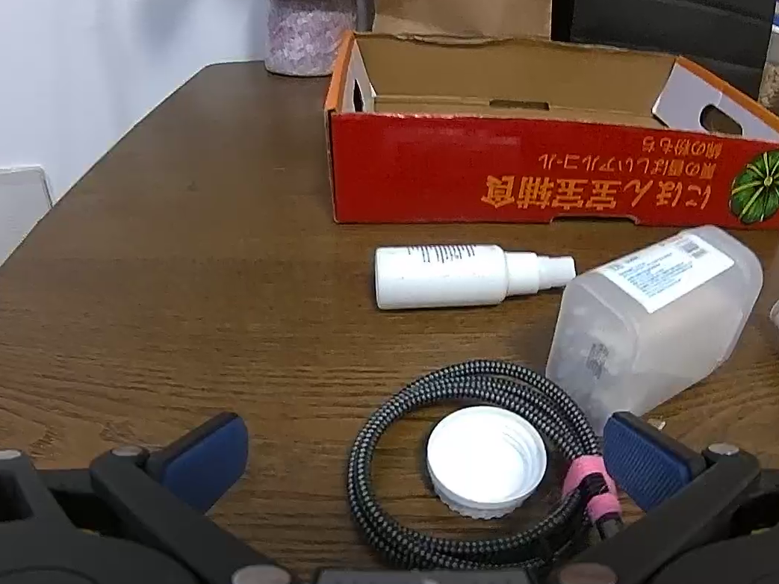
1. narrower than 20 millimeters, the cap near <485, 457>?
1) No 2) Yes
1
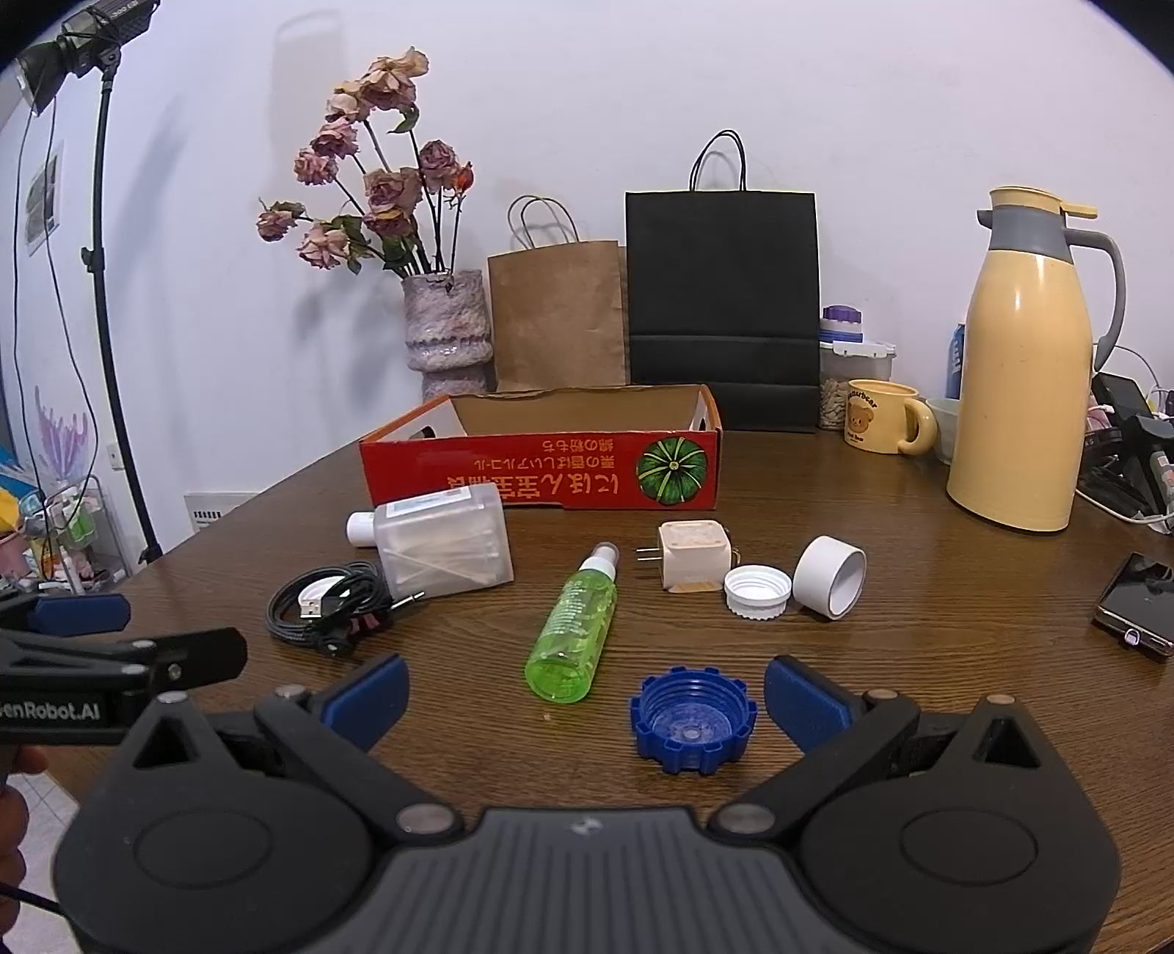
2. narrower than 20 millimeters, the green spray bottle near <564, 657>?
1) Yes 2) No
2
